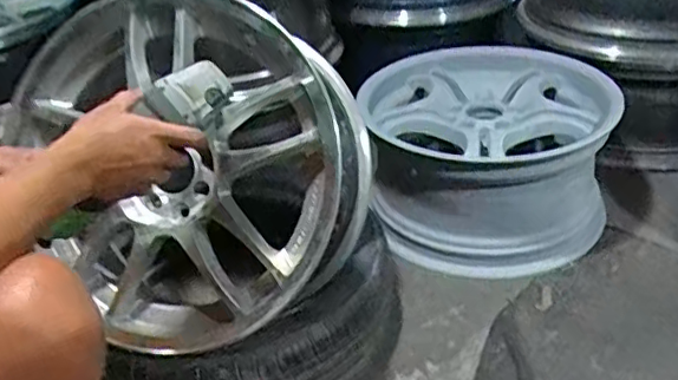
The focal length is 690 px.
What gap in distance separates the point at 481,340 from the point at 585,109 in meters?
0.563

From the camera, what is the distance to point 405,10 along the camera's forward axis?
1639mm

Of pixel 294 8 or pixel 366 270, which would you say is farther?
pixel 294 8

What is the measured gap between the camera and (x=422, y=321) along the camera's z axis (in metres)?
1.095

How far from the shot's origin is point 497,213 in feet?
3.825

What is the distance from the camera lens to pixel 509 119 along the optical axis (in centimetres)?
124.1

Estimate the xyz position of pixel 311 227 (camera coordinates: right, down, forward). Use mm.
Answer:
(-35, 47, 861)

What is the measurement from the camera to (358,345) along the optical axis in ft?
3.097

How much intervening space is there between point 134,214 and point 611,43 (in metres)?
1.063

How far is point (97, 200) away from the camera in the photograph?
69.9cm

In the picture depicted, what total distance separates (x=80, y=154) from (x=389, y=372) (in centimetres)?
59.5

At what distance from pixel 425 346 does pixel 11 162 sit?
0.656 meters

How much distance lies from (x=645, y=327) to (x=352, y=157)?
51.9 cm

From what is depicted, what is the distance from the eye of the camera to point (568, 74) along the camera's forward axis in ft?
4.359

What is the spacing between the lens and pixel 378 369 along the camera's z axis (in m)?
1.007

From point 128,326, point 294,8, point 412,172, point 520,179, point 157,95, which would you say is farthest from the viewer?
point 294,8

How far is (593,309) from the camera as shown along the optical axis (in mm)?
1077

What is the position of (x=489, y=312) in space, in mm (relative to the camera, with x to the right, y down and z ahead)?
(241, 195, 1095)

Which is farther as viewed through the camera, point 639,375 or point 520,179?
point 520,179

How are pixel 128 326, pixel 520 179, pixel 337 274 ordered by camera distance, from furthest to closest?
pixel 520 179 → pixel 337 274 → pixel 128 326

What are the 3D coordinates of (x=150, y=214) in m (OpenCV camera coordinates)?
(-0.254, 0.033, 0.923)

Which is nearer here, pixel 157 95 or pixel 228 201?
pixel 157 95

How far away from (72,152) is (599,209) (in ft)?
3.072
